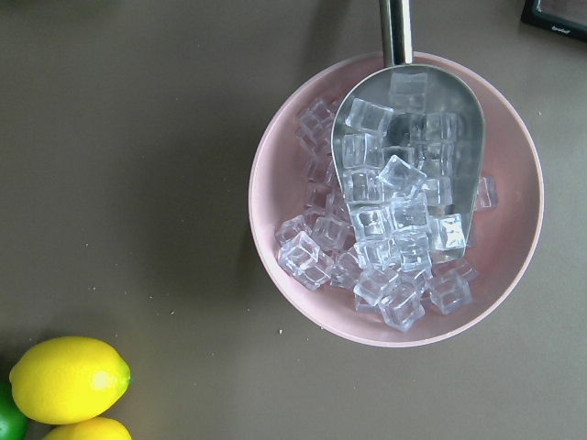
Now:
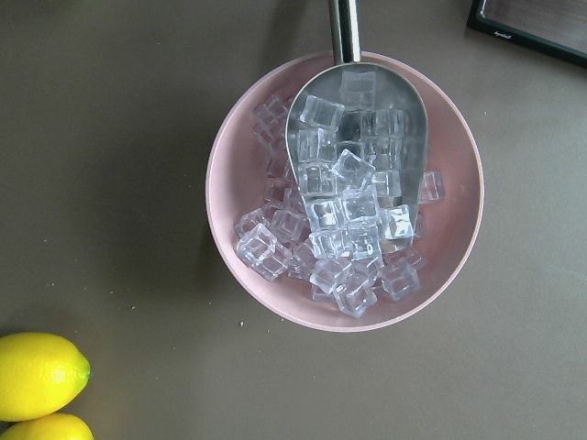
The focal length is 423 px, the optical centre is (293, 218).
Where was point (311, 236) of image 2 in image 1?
[356, 245]
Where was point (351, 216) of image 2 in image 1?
[399, 226]
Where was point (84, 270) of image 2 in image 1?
[125, 275]
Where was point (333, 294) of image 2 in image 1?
[378, 306]
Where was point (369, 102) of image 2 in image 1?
[419, 105]
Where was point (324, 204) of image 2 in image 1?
[370, 213]
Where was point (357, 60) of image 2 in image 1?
[409, 62]
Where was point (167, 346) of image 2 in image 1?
[205, 352]
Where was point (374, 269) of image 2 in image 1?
[422, 281]
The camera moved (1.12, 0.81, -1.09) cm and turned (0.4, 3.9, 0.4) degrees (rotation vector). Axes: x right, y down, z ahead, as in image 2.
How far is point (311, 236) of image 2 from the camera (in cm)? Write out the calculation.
Match in image 1: (356, 245)
Lens distortion: small
Corrected for the turn = (356, 245) rotated by (-0.4, -3.9, -0.4) degrees = (327, 247)
Shift in x = 327 - 311 = 16 px
Pixels from centre = 327 - 293 = 34 px
Depth = (focal length · move right - pixels from centre · move ahead) / shift = (423 · 1.12 - 34 · (-1.09)) / 16 = (473.76 - (-37.06)) / 16 = 510.82 / 16 = 31.9 cm
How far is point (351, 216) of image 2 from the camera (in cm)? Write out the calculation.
Match in image 1: (399, 226)
Lens distortion: small
Corrected for the turn = (399, 226) rotated by (-0.4, -3.9, -0.4) degrees = (369, 228)
Shift in x = 369 - 351 = 18 px
Pixels from centre = 369 - 293 = 76 px
Depth = (focal length · move right - pixels from centre · move ahead) / shift = (423 · 1.12 - 76 · (-1.09)) / 18 = (473.76 - (-82.84)) / 18 = 556.6 / 18 = 30.9 cm
